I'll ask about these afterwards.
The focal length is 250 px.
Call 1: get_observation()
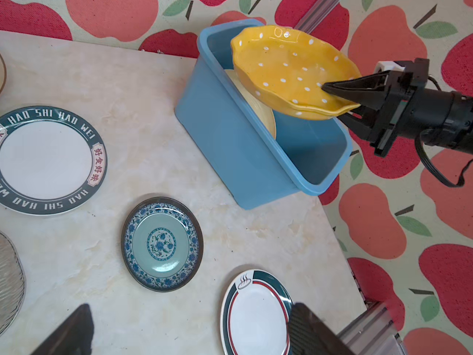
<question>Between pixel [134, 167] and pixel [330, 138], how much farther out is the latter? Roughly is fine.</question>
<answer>Just about 17 centimeters.</answer>
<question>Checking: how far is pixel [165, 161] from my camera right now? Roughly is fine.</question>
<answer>50 centimeters from the camera.</answer>
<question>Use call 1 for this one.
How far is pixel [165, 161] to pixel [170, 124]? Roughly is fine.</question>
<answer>Close to 9 centimeters.</answer>
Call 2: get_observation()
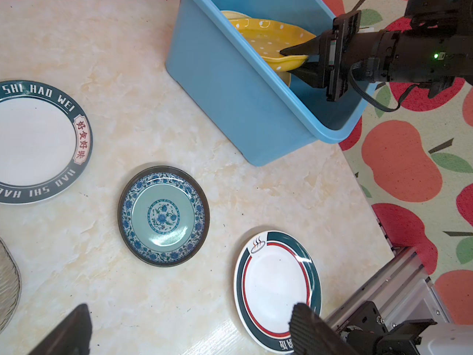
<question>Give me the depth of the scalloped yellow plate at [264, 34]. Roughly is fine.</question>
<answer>Around 46 centimeters.</answer>
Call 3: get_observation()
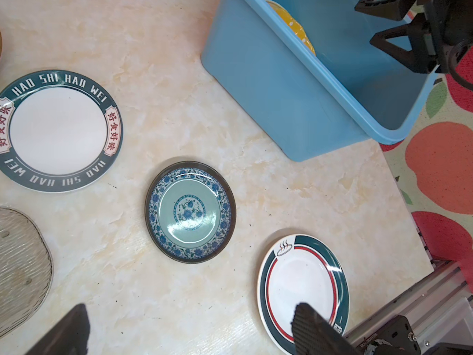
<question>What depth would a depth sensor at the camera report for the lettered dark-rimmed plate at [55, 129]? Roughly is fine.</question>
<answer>33 centimeters.</answer>
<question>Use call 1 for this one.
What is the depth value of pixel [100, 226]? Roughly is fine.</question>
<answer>I'd say 37 centimeters.</answer>
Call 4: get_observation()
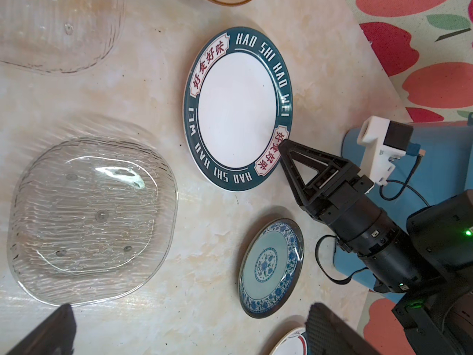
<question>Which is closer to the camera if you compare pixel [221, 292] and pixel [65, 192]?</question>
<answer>Pixel [65, 192] is closer to the camera.</answer>
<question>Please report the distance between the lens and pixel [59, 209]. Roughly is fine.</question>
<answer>I'd estimate 19 centimeters.</answer>
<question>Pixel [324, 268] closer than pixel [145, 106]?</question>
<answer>No</answer>
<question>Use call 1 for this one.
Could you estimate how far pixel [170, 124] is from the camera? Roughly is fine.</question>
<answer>54 centimeters from the camera.</answer>
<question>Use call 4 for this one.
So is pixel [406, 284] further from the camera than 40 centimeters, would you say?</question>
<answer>No</answer>
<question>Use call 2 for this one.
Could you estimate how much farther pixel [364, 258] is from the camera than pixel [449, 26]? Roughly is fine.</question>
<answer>29 centimeters more distance.</answer>
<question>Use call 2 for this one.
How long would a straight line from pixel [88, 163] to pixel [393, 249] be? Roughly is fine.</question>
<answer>Roughly 73 centimeters.</answer>
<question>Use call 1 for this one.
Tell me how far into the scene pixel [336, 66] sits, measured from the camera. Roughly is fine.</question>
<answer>Estimated at 41 centimeters.</answer>
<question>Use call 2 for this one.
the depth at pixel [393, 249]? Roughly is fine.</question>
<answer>Its depth is about 70 centimeters.</answer>
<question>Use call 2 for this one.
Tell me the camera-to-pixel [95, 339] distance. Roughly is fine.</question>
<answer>I'd estimate 30 centimeters.</answer>
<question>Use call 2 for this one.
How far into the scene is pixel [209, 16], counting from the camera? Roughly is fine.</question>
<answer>About 34 centimeters.</answer>
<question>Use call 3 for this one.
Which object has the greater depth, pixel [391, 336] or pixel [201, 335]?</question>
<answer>The farther one is pixel [391, 336].</answer>
